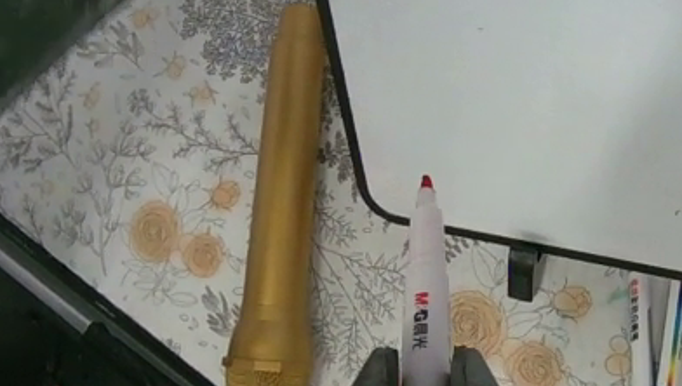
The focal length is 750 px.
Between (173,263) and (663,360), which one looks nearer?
(663,360)

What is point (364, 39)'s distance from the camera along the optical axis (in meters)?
0.334

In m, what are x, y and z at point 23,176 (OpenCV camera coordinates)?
(-0.217, -0.009, 0.553)

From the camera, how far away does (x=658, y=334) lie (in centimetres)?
34.6

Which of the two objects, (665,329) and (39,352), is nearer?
(665,329)

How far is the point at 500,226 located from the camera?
36.5 cm

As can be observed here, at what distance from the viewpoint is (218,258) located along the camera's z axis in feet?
1.542

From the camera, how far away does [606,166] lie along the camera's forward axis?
314 mm

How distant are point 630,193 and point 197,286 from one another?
0.271 m

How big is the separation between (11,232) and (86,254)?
0.238 ft

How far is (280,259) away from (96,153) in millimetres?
182

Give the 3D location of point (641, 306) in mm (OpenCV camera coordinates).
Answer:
(145, 55, 346)

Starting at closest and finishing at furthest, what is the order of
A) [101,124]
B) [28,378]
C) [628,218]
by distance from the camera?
[628,218] → [28,378] → [101,124]

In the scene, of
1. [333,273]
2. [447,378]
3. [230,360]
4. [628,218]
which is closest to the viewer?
[447,378]

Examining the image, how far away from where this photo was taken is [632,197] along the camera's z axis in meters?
0.316

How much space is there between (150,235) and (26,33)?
11.52 inches

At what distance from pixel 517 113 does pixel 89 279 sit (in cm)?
32.0

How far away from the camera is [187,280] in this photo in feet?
1.568

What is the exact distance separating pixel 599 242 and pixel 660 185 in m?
0.046

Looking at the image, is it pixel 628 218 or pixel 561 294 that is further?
pixel 561 294

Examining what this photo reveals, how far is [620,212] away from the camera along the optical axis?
32.5 centimetres

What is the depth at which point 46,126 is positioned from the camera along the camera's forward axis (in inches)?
21.66

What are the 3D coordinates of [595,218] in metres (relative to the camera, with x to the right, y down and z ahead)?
(0.116, 0.011, 0.333)
